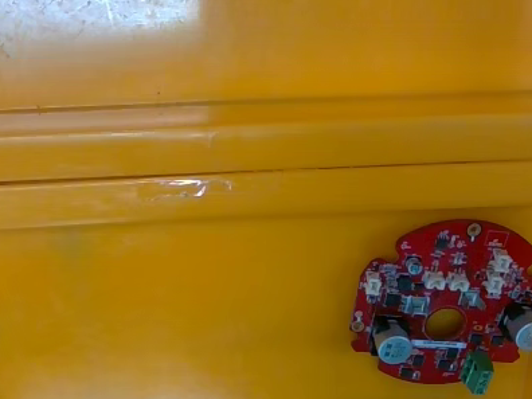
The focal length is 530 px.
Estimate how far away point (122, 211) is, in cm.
17.6
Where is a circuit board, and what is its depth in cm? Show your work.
Location: (480, 272)
Edges: (355, 333), (526, 273)
Size in pixels = √((526 - 355)² + (333 - 273)²) = 181 px
Actual size ≈ 8.3 cm
Depth = focal length × actual size / size in pixels = 530 × 8.3 / 181 = 24.3 cm
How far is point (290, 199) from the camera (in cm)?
17.6
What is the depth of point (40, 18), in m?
0.214
